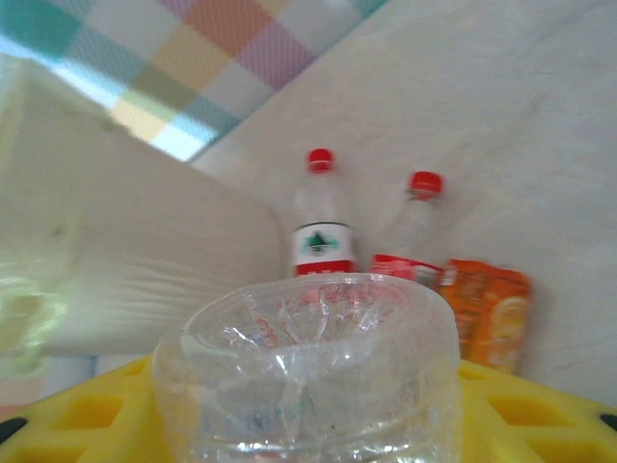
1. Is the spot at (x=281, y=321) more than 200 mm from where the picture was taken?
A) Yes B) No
B
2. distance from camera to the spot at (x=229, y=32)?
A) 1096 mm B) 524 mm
B
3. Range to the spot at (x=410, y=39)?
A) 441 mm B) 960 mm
A
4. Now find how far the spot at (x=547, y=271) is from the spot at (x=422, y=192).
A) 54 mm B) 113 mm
B
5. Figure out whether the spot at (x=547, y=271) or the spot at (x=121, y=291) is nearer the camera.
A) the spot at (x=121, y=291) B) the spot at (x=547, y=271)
B
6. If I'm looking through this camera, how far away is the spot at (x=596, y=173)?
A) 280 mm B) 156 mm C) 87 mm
A
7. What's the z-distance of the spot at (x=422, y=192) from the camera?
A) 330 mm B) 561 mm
A
